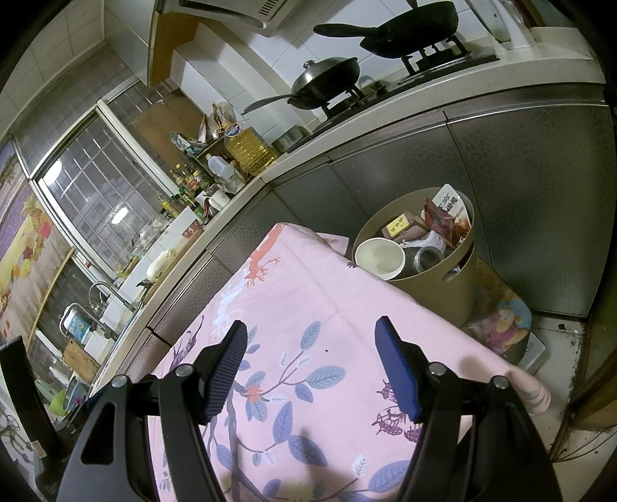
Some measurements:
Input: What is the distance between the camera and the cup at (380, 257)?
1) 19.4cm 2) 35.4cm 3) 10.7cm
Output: 2
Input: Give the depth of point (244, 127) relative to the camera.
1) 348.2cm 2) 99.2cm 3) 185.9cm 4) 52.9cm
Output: 2
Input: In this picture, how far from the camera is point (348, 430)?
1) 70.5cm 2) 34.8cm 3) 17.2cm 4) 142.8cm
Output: 3
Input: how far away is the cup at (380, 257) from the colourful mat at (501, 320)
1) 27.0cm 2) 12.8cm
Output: 1
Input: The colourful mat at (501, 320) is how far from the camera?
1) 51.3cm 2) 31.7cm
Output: 2
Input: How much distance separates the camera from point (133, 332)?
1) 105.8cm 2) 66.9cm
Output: 2
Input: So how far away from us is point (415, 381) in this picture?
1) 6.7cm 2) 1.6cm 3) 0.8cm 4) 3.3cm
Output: 1
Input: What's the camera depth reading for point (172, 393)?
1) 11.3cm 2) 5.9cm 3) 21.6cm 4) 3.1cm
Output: 2
